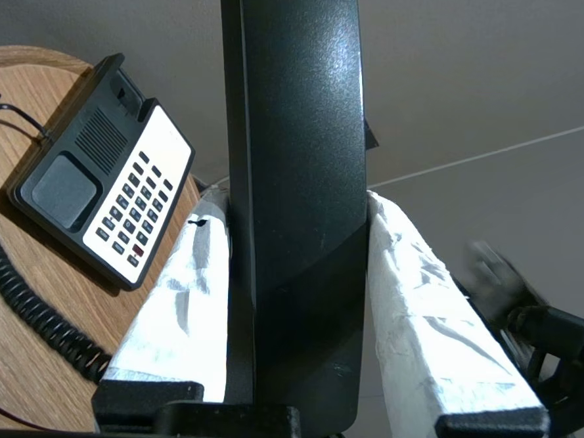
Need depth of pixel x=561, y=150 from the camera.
1022 millimeters
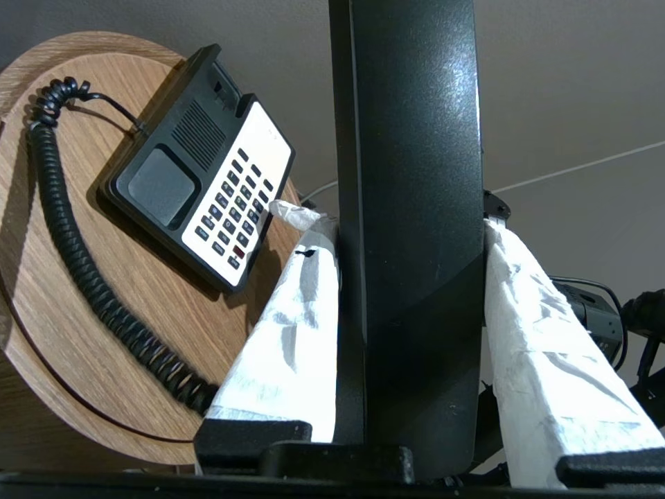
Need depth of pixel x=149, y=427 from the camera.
374 millimeters
